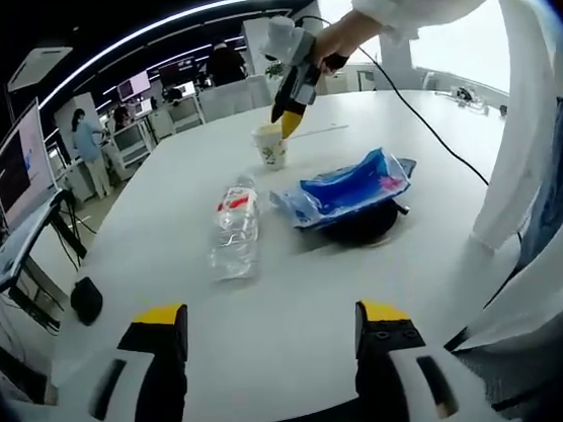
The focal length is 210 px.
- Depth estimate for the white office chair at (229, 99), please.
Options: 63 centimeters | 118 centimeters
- 118 centimeters
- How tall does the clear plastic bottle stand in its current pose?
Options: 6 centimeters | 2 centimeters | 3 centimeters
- 6 centimeters
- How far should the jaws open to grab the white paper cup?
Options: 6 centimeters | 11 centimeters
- 6 centimeters
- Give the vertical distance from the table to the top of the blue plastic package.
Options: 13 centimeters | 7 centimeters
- 7 centimeters
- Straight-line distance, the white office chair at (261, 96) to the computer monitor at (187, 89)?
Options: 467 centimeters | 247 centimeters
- 247 centimeters
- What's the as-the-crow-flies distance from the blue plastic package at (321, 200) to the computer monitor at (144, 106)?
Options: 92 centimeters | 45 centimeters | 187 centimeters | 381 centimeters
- 381 centimeters
